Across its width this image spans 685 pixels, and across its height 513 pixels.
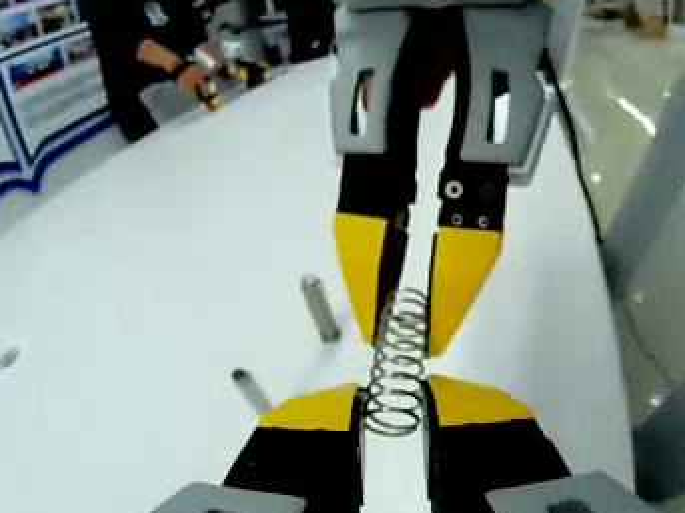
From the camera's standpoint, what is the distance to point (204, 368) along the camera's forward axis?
1.079 feet

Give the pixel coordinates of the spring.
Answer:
[398,366]

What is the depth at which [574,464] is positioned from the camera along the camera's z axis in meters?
0.19

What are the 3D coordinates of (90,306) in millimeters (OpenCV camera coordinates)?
(-305, 72, 448)

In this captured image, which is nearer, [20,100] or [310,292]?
[310,292]

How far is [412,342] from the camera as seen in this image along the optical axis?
0.487 feet

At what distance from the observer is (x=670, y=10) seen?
289.1cm

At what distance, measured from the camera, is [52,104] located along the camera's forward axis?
1.84 meters

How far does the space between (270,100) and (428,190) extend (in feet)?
2.73

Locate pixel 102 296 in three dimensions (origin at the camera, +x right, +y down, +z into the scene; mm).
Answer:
(-294, 60, 462)

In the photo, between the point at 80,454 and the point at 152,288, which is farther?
the point at 152,288

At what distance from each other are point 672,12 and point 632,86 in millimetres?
2110

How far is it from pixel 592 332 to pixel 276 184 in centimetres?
46.7

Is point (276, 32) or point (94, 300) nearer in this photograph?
point (94, 300)

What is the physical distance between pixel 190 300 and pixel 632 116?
253.6 centimetres

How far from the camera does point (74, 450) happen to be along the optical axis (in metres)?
0.27

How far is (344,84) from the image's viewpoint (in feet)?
0.49

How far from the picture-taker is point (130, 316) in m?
0.41
